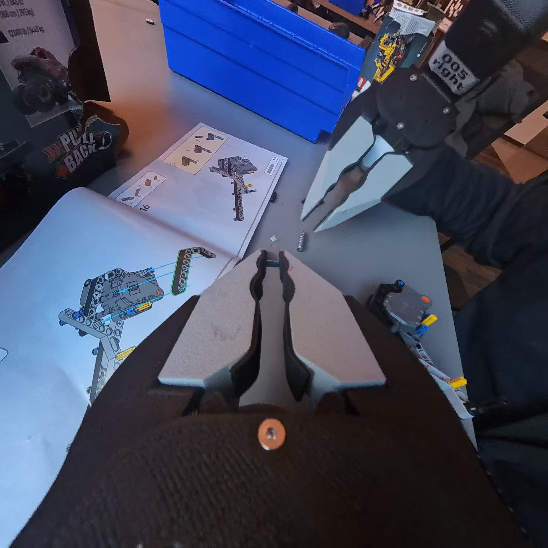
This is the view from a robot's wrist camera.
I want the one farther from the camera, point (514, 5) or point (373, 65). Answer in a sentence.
Point (373, 65) is the more distant one.
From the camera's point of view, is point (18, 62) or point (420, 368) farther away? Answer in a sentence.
Point (18, 62) is further.
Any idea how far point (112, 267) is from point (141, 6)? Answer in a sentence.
They're about 68 centimeters apart.
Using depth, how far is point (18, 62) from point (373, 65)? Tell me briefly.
Best guess: 73 centimeters.
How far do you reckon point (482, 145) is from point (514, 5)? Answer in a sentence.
The distance is about 104 centimeters.
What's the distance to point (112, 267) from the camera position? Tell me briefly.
15 centimeters from the camera.
